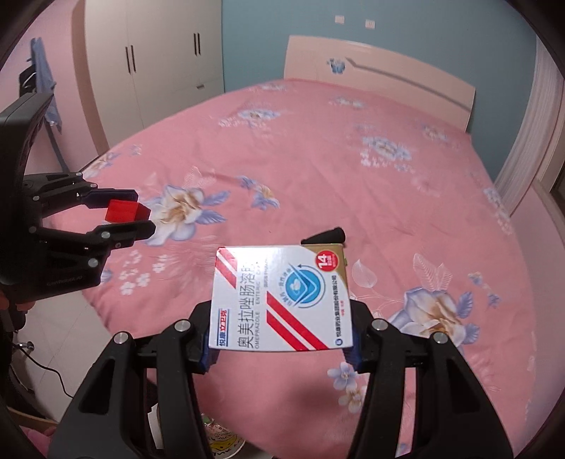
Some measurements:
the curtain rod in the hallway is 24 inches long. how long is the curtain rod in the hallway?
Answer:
it's 24 inches long.
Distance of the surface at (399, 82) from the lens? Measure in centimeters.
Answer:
I'd say 128.0 cm.
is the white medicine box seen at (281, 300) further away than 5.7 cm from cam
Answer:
yep
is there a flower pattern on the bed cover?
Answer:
yes, the bed cover has flowers on it.
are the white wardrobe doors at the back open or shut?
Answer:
the wardrobe doors are shut.
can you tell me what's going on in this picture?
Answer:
a black gripper is holding a white box with red stripes and chinese writing in front of a bed with a pink floral cover, with another black gripper arm at the left.
